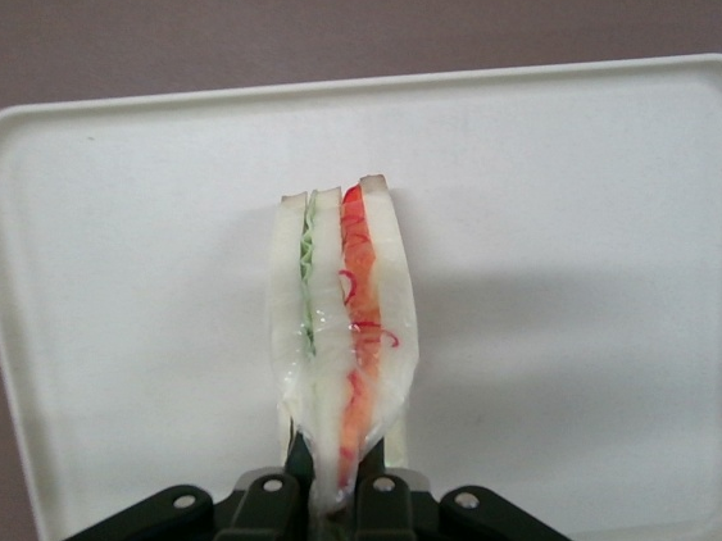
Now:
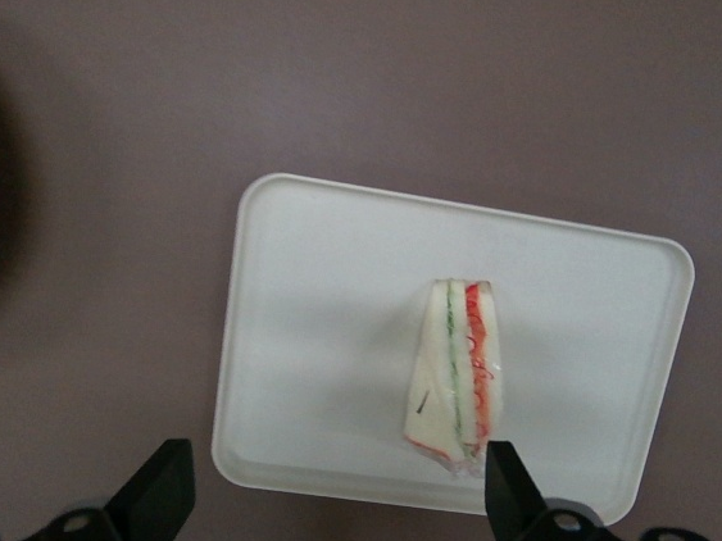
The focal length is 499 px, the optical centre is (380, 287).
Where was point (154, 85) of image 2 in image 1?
out of view
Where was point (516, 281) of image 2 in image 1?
[467, 192]
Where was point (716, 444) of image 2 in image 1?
out of view
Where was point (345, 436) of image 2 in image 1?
hidden
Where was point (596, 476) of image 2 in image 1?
[682, 475]
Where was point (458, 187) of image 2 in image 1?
[326, 58]
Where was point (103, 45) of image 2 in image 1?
out of view
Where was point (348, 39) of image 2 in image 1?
out of view
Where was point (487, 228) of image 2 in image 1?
[395, 115]
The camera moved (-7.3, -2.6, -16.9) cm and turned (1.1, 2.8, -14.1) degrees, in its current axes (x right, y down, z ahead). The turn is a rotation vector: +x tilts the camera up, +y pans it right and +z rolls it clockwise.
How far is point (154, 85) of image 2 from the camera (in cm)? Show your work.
In image 1: out of view, so can't triangulate
Depth by eye ≈ 37.6 cm
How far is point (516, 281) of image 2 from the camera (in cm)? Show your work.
In image 1: (467, 192)
Lens distortion: small
With the camera's turn undone = (467, 192) rotated by (-1.1, -2.8, 14.1) degrees = (461, 223)
Disparity in y = 223 - 281 = -58 px
Pixels from centre = 223 - 287 = -64 px
Depth = (focal length * move down - pixels from centre * move ahead) / disparity = (499 * (-2.6) - (-64) * (-16.9)) / (-58) = (-1297.4 - 1081.6) / (-58) = -2379 / (-58) = 41.0 cm
